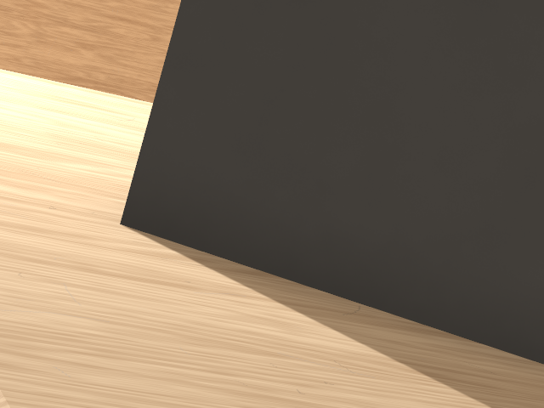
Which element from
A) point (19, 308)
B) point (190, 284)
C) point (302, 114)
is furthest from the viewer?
point (302, 114)

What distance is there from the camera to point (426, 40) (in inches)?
32.13

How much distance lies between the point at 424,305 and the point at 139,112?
0.428 m

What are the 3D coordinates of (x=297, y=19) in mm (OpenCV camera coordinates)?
(12, -87, 828)

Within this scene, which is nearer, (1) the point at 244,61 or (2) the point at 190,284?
(2) the point at 190,284

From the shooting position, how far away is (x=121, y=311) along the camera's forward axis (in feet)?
2.318

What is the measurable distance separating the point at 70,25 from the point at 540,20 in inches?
115.57

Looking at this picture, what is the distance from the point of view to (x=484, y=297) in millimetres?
825

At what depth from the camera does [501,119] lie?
813mm

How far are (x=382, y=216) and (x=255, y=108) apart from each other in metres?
0.079

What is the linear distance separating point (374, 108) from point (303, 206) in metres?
0.058

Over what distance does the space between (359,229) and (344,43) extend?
8.7cm

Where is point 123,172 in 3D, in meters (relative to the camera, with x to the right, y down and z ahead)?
(-0.083, -0.017, 0.987)

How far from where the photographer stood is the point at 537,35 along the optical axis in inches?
31.69

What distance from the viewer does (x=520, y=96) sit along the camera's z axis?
810mm

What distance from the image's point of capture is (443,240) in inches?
32.51

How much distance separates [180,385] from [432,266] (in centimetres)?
22.6

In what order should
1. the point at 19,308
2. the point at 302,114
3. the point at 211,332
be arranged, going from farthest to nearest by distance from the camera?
the point at 302,114 → the point at 211,332 → the point at 19,308

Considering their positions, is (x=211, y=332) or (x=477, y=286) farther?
(x=477, y=286)

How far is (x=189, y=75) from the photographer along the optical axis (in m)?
0.842

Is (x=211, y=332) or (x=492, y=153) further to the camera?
(x=492, y=153)

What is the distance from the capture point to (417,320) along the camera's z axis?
0.833 meters

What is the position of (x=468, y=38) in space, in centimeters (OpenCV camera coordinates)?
(9.0, -7.6, 81.2)
